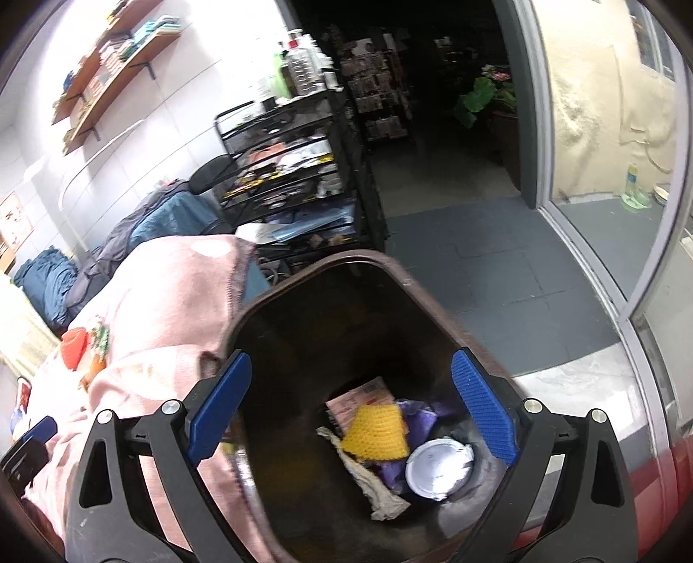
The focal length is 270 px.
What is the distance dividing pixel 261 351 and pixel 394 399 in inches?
9.77

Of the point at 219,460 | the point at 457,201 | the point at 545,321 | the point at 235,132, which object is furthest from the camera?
the point at 457,201

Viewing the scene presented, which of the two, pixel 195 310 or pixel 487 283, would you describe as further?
pixel 487 283

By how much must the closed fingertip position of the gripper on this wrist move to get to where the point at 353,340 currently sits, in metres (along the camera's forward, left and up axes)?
(0.249, -0.002, -0.050)

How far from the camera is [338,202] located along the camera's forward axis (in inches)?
30.16

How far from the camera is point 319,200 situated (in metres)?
0.61

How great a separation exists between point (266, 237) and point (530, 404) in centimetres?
73.4

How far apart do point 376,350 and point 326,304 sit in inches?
5.20

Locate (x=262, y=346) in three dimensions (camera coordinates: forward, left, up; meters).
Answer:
(0.303, 0.107, -0.080)

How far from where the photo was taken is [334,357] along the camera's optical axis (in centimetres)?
39.2

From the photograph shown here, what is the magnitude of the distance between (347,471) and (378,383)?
165mm

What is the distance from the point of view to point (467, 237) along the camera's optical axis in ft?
4.04

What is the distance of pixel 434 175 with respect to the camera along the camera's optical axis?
184.1 cm

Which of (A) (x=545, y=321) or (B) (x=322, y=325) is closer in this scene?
(B) (x=322, y=325)

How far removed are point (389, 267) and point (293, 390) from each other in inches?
9.24

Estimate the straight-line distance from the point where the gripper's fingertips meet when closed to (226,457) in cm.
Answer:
15.1

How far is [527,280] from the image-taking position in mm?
937

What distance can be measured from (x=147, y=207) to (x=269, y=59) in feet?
2.74

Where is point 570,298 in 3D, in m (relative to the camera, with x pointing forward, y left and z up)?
(0.794, -0.868, -0.075)

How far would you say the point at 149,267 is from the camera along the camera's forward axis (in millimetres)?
330

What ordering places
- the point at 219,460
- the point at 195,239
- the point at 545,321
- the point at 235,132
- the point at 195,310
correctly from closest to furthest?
the point at 219,460
the point at 195,310
the point at 195,239
the point at 235,132
the point at 545,321

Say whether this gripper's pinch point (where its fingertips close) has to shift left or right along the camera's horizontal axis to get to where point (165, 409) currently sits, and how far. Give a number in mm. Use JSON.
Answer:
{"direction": "left", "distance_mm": 61}

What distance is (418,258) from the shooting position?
123.3 centimetres

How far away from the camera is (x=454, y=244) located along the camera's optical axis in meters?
1.23

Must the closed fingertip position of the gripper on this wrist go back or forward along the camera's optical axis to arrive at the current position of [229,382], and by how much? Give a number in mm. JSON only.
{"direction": "back", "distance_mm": 40}

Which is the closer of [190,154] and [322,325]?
[322,325]

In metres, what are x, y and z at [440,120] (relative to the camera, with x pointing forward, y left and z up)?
(2.749, -1.097, 1.973)
